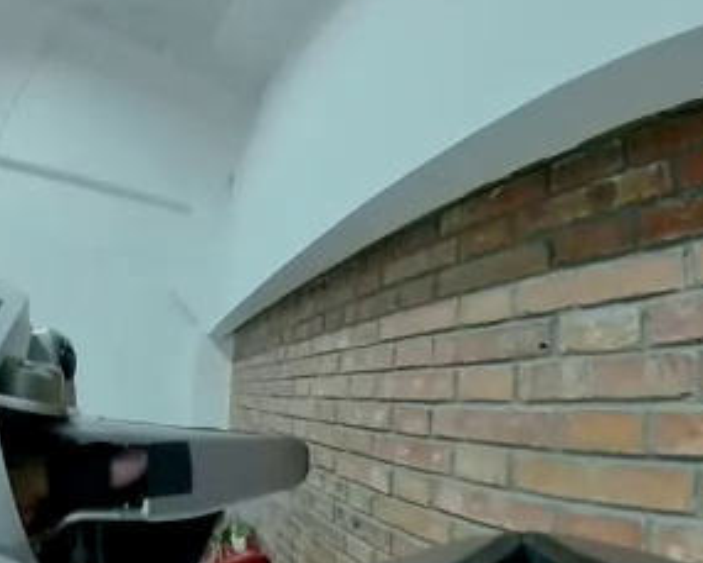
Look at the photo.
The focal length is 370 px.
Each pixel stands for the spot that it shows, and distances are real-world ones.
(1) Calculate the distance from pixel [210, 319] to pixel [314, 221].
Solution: 144 centimeters
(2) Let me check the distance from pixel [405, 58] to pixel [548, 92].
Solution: 42 centimeters
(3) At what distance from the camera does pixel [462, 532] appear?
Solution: 45 centimeters
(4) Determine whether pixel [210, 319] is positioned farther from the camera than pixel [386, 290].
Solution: Yep
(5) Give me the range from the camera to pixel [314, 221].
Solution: 83 centimeters
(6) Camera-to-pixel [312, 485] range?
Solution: 93 centimeters
